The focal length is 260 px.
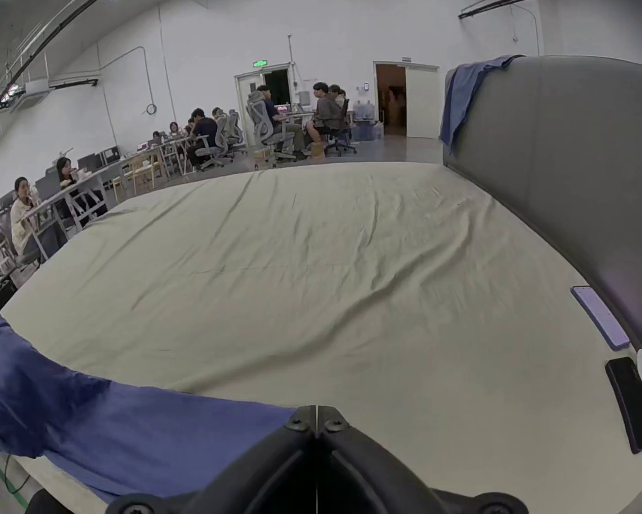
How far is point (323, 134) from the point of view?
13.538 feet

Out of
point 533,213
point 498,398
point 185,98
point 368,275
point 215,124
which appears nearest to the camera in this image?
point 498,398

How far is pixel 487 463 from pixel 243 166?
187.22 inches

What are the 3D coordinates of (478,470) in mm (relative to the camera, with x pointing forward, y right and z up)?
(170, 166, -209)

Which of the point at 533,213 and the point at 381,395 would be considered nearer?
the point at 381,395

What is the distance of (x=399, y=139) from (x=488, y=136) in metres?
5.975

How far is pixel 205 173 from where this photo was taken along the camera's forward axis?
4393mm

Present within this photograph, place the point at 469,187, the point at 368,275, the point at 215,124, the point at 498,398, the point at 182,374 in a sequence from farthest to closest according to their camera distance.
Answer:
the point at 215,124 > the point at 469,187 > the point at 368,275 > the point at 182,374 > the point at 498,398

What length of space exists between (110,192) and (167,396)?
6.208 m

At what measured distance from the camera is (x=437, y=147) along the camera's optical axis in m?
5.227

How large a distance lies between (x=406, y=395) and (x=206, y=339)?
29.7 centimetres

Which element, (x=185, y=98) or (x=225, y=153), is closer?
(x=225, y=153)

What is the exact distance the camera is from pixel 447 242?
544 mm

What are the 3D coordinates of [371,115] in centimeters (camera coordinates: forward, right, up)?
(599.8, 127.5, 363.9)

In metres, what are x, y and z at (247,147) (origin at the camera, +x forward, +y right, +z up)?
(6.276, -1.877, 2.898)

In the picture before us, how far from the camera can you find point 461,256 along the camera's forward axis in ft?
1.625

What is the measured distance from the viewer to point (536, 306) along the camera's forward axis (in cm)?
35.2

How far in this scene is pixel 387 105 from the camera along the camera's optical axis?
20.032ft

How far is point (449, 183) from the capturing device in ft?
3.075

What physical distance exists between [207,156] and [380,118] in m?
4.497

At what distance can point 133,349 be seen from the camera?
0.344 metres

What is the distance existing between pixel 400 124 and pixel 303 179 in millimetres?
6639

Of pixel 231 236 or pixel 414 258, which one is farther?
pixel 231 236
